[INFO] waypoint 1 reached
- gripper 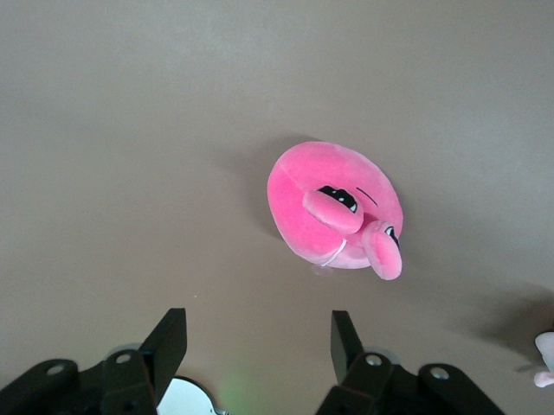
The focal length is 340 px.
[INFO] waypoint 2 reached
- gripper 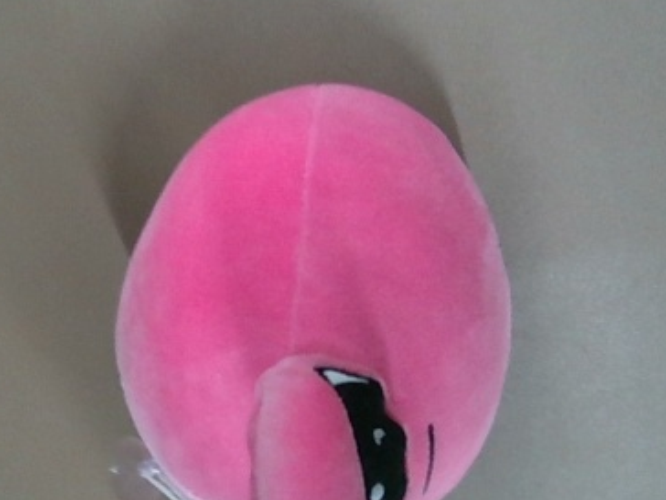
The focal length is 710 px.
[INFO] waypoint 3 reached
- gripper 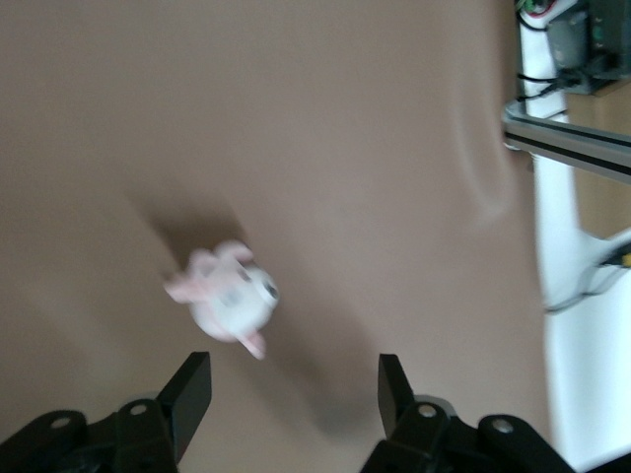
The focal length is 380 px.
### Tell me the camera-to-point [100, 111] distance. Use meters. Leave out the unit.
0.500

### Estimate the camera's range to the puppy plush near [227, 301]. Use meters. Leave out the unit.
0.518

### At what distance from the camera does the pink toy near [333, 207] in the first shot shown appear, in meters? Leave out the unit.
0.318

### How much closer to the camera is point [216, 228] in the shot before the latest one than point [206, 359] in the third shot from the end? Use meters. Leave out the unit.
0.385

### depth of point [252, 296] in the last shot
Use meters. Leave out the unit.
0.530

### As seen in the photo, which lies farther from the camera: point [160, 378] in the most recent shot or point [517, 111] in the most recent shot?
point [160, 378] in the most recent shot

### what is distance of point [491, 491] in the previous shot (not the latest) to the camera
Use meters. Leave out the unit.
0.369

